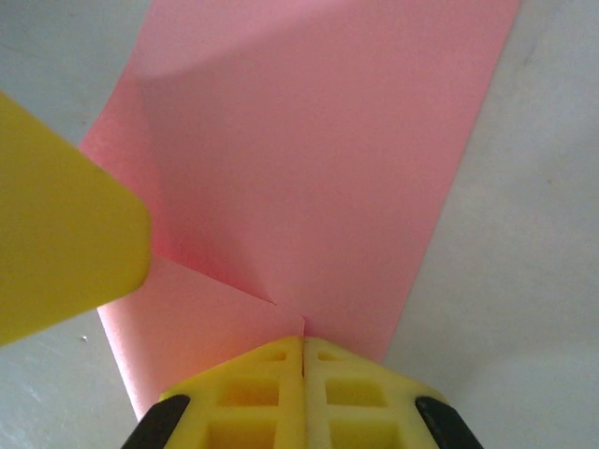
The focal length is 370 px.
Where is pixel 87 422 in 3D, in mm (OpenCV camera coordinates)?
(-60, 57, 105)

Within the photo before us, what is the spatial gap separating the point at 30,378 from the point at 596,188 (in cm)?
16.2

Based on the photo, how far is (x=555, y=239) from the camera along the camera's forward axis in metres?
0.09

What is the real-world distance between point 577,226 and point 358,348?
0.199 ft

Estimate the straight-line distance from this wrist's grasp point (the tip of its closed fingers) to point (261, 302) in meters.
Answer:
0.02

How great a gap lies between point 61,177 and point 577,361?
111 mm

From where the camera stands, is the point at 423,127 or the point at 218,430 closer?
the point at 218,430

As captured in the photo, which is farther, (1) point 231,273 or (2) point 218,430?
(1) point 231,273

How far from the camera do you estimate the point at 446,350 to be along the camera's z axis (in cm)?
9.1

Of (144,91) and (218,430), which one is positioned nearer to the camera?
(218,430)

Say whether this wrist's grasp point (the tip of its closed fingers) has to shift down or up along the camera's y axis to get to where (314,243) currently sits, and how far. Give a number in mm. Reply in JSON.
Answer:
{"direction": "up", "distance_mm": 29}

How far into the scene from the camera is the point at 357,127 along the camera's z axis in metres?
0.10

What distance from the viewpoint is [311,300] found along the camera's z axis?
96mm

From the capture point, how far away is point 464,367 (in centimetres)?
9.0

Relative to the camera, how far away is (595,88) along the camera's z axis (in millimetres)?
89

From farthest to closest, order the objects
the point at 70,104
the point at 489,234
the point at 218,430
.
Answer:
the point at 70,104 > the point at 489,234 > the point at 218,430

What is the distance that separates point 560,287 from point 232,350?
83mm

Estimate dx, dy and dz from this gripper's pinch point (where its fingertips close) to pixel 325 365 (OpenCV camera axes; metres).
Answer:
(0.004, -0.005, -0.019)

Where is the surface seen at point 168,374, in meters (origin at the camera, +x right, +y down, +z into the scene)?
(-0.035, 0.041, 0.100)

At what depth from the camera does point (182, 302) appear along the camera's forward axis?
10.1 cm

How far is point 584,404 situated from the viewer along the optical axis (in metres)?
0.09

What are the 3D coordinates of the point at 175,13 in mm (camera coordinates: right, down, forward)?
(-36, -62, 107)

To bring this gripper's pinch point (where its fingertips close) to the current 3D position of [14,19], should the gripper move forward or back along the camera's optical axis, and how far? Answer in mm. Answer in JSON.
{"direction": "forward", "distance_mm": 21}

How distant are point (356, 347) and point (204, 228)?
5.1 centimetres

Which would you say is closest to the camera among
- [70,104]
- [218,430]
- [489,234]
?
[218,430]

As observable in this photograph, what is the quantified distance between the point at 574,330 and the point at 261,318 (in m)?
0.08

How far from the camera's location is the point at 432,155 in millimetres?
94
